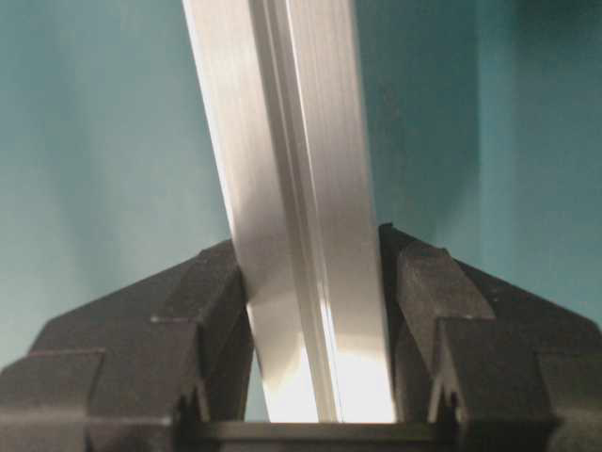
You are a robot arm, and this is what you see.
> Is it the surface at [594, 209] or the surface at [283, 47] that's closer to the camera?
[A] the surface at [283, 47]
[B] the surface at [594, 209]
A
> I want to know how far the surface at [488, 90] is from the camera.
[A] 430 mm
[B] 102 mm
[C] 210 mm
C
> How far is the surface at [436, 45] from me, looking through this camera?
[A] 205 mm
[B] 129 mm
A
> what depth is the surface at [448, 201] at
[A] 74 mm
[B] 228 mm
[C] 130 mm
B
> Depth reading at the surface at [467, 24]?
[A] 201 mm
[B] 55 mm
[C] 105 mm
A
